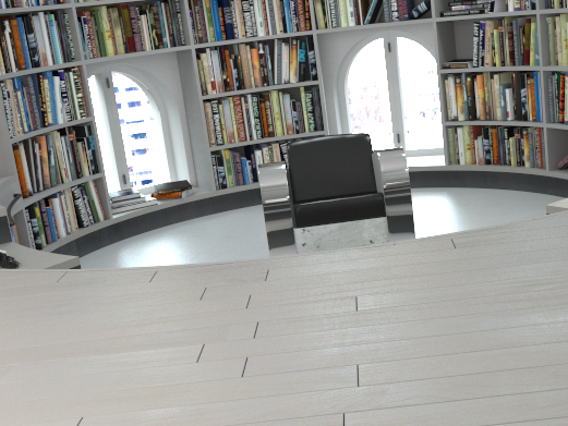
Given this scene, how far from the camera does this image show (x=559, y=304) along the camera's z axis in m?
2.47

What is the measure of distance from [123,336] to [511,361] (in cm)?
110

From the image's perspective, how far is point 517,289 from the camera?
2.63 metres

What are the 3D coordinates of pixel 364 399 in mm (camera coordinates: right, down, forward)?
(173, 401, 2058)

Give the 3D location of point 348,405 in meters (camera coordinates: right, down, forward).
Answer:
(0.14, 0.41, 2.04)

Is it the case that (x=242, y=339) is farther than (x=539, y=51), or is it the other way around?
(x=539, y=51)

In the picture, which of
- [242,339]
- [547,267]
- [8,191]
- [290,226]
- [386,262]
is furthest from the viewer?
[8,191]

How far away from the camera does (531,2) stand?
258 inches

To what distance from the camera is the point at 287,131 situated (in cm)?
762

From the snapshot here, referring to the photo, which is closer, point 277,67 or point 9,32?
point 9,32

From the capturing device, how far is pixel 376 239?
5352mm

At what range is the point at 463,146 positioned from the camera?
7.27 metres

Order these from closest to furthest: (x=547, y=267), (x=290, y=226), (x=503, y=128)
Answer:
(x=547, y=267), (x=290, y=226), (x=503, y=128)

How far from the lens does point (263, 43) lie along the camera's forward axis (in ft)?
24.4

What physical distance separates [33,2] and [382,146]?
83.4 ft

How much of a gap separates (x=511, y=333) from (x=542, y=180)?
4.64 meters

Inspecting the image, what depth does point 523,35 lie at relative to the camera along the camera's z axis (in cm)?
671

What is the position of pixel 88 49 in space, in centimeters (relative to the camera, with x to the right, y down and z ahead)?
(-133, -112, 680)

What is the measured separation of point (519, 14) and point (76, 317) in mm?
4609

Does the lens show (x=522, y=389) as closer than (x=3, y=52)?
Yes

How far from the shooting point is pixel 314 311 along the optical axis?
2688 millimetres

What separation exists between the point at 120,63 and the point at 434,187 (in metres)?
2.55

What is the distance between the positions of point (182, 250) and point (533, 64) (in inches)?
108
